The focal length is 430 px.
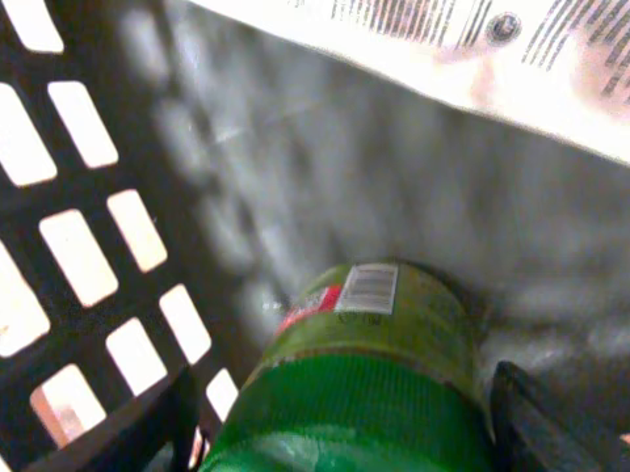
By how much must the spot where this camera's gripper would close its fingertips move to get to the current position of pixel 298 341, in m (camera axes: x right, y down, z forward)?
(-0.010, -0.009, 0.004)

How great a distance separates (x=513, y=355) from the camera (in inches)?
5.84

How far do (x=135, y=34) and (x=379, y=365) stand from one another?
0.436 ft

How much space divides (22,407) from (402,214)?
0.374 feet

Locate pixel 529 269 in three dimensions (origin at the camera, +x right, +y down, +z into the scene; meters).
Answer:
(0.072, 0.011, 0.137)

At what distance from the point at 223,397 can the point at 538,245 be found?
0.395 feet

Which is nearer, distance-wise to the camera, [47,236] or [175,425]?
[175,425]

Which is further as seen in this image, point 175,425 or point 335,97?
point 335,97

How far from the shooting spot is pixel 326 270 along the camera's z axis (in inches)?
6.18

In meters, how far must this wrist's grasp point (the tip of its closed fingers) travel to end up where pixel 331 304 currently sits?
0.023

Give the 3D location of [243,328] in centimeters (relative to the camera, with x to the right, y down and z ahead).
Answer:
(-2.7, 3.6, 16.7)

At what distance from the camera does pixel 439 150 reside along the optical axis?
0.133 metres

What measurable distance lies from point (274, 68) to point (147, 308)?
0.282ft

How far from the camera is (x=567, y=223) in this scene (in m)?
0.130

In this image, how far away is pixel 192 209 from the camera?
15.8 centimetres

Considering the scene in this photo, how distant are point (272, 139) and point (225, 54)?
0.102ft

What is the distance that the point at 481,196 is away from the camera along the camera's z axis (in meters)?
0.134

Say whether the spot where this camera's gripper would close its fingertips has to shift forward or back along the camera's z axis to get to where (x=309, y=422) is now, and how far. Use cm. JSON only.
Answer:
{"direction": "back", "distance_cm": 2.0}

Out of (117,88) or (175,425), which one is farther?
(117,88)

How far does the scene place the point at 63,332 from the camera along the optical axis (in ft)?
0.368

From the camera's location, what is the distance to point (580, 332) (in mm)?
139

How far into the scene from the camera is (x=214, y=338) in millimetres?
157

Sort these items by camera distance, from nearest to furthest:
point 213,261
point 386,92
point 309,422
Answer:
point 309,422
point 386,92
point 213,261

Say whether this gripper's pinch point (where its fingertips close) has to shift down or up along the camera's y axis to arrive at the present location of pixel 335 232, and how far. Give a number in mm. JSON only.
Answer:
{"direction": "up", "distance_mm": 35}

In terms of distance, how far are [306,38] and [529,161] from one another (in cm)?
7.6

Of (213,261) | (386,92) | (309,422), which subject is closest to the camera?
(309,422)

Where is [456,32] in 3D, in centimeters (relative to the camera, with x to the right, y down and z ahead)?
(3.3, -4.7, 9.7)
